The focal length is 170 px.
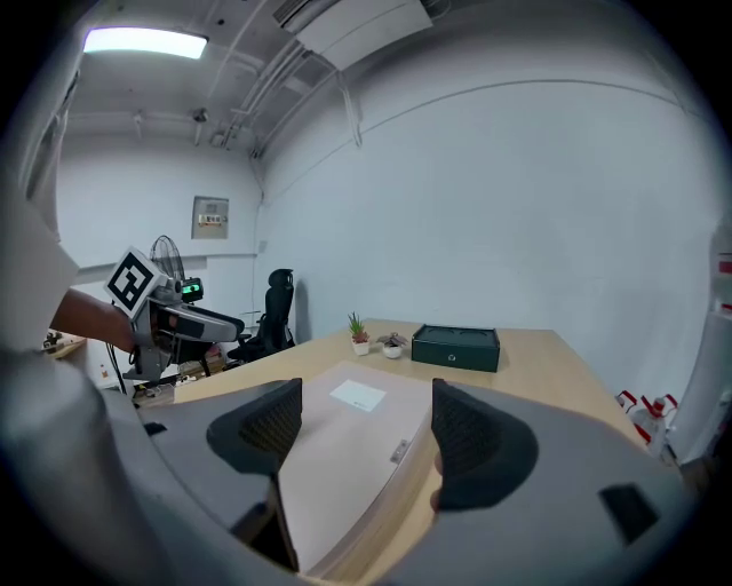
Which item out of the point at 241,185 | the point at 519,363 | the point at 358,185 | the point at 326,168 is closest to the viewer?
the point at 519,363

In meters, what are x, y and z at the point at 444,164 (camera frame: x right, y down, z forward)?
(0.430, -0.715, 0.766)

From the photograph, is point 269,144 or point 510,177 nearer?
point 510,177

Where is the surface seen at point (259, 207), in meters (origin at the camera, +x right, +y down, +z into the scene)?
(-1.509, -1.236, 2.074)

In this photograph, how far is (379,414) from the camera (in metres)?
0.230

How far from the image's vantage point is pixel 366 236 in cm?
112.8

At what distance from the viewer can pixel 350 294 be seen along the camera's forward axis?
1.272 metres

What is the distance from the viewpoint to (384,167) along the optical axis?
977 millimetres

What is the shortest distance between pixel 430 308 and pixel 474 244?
407 mm

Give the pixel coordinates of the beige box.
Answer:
(344, 459)

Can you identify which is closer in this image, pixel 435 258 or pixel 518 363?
pixel 518 363

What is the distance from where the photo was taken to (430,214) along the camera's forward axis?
0.861 metres

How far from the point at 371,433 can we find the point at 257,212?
9.077 feet

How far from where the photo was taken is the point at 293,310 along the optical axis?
1794 millimetres

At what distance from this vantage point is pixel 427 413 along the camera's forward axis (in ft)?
0.732

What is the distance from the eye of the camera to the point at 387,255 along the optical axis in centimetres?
105.5

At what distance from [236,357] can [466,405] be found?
1.799 m

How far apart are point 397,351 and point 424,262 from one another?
0.584 meters
